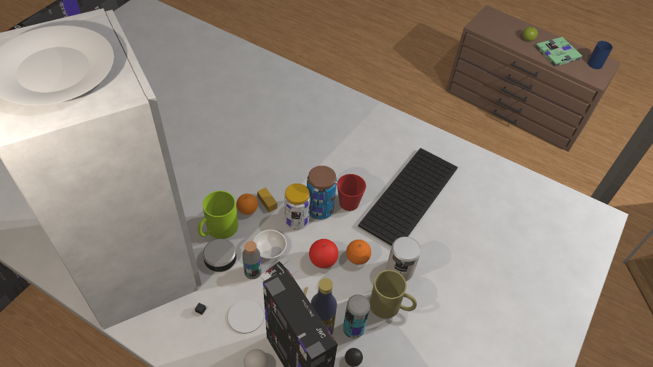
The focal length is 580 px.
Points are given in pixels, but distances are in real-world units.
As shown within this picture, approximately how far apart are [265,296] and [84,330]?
1.449 meters

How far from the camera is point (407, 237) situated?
146.7 centimetres

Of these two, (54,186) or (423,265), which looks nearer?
(54,186)

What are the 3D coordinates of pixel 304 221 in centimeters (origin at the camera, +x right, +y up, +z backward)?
(-6.0, -10.4, -157.3)

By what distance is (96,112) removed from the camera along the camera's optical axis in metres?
0.934

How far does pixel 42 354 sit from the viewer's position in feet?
7.420

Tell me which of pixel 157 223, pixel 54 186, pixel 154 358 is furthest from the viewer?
pixel 154 358

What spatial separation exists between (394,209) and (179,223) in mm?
649

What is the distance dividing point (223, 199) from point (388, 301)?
522mm

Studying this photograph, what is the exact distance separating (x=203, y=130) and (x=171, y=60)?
0.360m

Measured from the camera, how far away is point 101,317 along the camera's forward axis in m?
1.346

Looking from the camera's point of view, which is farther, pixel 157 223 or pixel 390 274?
pixel 390 274

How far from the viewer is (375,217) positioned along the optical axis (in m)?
1.619

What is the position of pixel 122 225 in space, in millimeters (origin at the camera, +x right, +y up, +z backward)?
(-405, -83, -1145)

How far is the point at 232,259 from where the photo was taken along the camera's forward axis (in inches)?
58.68

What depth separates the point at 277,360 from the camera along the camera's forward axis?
136.5 cm

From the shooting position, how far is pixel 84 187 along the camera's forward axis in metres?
1.023
